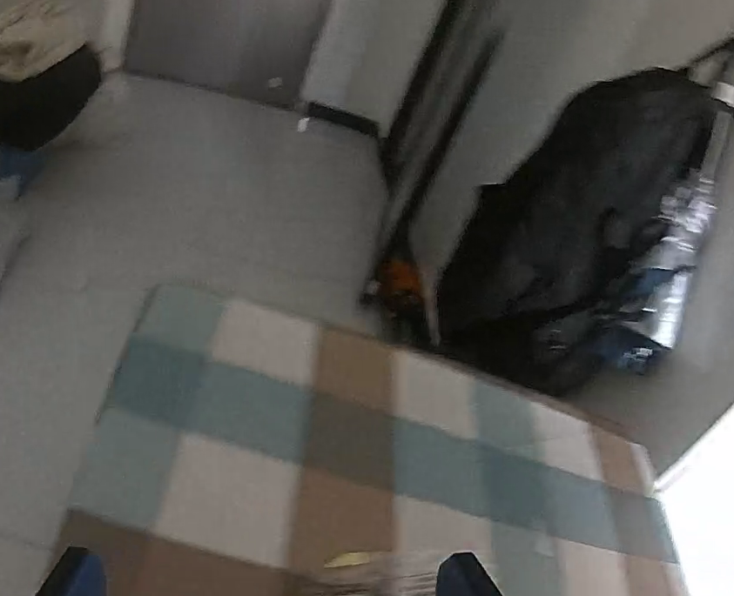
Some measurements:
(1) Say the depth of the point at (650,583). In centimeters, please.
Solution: 32 cm
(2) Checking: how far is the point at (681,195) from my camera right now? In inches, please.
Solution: 19 in
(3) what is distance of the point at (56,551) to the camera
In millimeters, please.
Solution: 183 mm
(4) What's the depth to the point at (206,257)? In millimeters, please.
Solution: 1171 mm
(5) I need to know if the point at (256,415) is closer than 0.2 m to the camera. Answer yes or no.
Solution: no
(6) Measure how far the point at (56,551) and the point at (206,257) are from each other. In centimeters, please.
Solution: 103 cm
